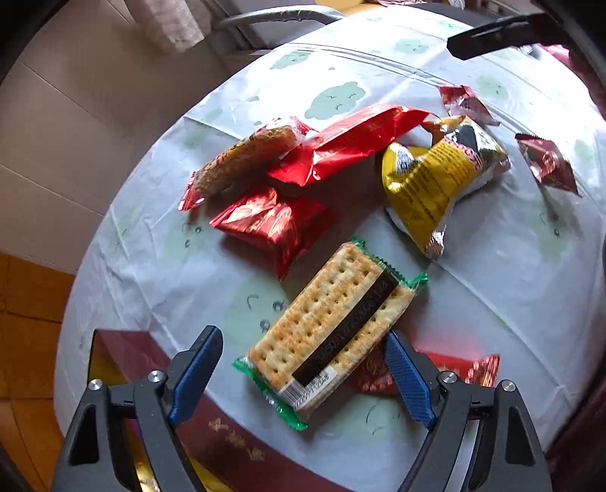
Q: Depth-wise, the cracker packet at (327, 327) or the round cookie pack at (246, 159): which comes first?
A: the cracker packet
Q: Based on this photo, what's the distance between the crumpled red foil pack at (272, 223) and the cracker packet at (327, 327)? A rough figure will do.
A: About 68 millimetres.
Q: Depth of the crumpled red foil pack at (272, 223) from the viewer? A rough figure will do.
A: 138 millimetres.
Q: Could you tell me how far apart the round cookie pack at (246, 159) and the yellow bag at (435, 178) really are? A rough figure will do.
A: Approximately 125 millimetres.
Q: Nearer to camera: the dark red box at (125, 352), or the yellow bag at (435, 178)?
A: The closer one is the yellow bag.
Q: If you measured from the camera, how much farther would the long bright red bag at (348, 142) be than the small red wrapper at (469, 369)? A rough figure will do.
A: 31 millimetres behind.
